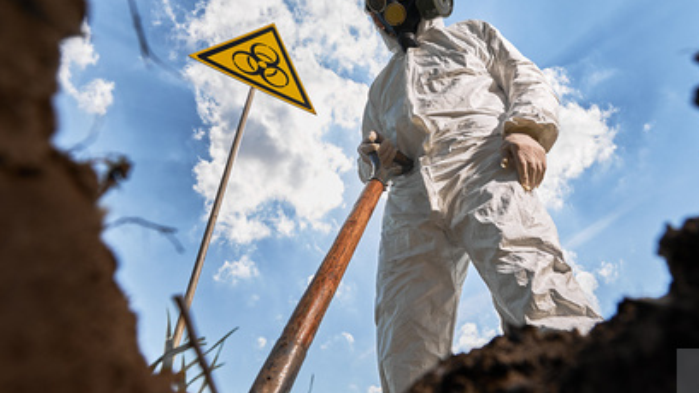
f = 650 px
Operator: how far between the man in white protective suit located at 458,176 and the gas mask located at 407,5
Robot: Approx. 74 cm
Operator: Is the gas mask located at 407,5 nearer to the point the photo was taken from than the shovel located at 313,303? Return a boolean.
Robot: False
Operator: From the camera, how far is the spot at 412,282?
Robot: Approx. 179 cm
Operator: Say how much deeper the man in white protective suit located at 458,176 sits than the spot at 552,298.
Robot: Approx. 34 cm
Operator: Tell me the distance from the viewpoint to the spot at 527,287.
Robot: Approx. 144 cm
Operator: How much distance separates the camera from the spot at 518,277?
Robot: Approx. 146 cm
